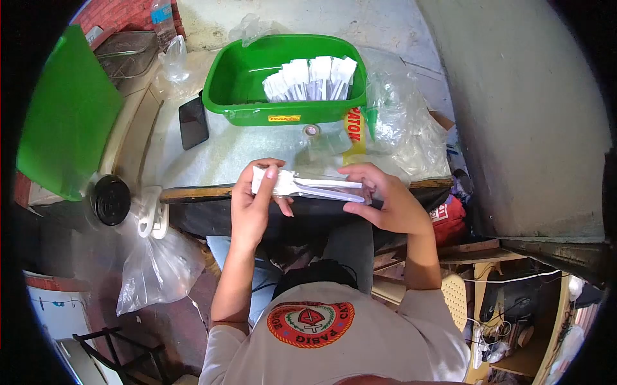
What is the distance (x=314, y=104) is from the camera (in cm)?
40.9

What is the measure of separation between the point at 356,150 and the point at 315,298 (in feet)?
1.194

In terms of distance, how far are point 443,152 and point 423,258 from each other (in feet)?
1.033

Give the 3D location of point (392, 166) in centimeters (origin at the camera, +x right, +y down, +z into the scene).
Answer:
(17.1, -6.9, 42.5)

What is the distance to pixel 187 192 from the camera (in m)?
0.403

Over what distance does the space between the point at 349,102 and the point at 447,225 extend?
1.018m

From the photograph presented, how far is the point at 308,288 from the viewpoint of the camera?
424 millimetres

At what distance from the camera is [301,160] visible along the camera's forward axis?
45.1cm

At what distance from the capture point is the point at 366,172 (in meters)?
0.259

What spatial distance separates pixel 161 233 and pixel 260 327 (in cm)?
37.4

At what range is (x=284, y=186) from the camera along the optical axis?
268 mm

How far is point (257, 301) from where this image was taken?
460mm

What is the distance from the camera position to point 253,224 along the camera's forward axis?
249mm

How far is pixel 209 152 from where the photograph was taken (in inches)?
17.16

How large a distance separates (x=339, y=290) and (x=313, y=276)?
8.7 cm

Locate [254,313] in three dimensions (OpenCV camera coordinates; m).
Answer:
(-0.156, 0.288, 0.408)

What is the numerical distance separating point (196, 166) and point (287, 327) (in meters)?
0.414

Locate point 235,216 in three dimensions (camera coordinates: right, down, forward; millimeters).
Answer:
(-111, 26, 252)
